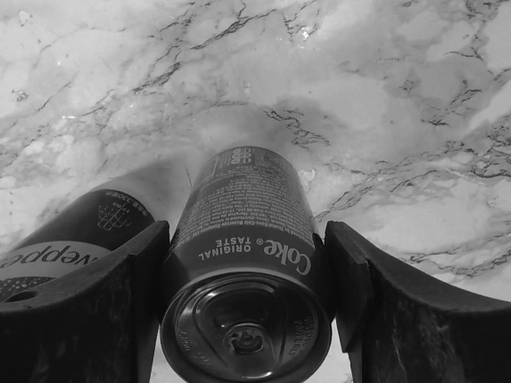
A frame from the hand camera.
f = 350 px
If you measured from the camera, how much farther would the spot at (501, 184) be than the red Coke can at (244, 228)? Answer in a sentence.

The spot at (501, 184) is 10.3 centimetres farther back.

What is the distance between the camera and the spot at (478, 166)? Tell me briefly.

Looks like 21.2 centimetres.

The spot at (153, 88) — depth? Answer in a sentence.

It's about 19.4 centimetres away.

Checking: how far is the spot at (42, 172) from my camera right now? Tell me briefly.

Roughly 21.2 centimetres.

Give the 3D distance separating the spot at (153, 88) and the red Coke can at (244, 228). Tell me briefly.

roughly 11.8 centimetres

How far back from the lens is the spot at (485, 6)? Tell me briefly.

Looks like 17.8 centimetres.

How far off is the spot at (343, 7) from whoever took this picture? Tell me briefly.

Close to 17.9 centimetres.

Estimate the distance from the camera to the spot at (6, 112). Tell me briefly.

Close to 19.9 centimetres.

